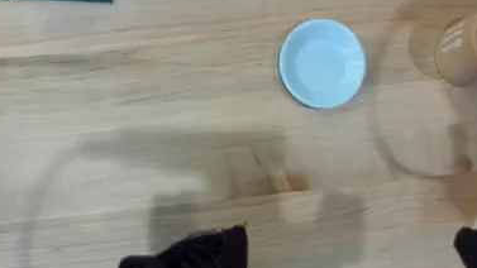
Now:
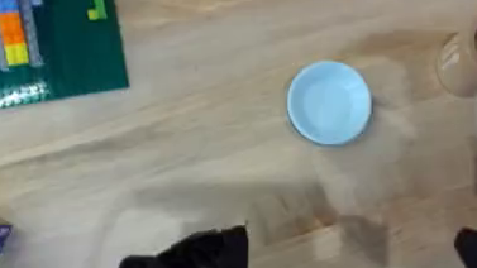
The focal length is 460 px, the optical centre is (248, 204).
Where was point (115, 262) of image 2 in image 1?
[68, 189]
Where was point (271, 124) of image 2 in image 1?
[259, 74]
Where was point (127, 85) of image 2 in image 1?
[110, 0]
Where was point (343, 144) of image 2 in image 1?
[328, 110]
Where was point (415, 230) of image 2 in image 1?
[382, 210]
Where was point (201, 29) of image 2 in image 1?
out of view
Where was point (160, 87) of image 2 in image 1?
[146, 10]
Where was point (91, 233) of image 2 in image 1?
[46, 154]
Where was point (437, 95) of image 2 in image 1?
[430, 78]
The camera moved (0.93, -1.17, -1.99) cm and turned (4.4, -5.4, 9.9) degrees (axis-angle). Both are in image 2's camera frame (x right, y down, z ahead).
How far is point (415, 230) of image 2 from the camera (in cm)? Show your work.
Same point in image 1: (382, 210)
Lens distortion: small
Without the rotation = (382, 210) rotated by (-4.4, 5.4, -9.9) degrees = (433, 218)
Disparity in x = 433 - 415 = 18 px
Pixels from centre = 433 - 248 = 185 px
Depth = (focal length * move right - pixels from centre * move ahead) / disparity = (460 * 0.93 - 185 * (-1.99)) / 18 = (427.8 - (-368.15)) / 18 = 795.95 / 18 = 44.2 cm
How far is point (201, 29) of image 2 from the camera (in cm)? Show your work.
Same point in image 1: out of view, so can't triangulate
Estimated depth ≈ 44.3 cm
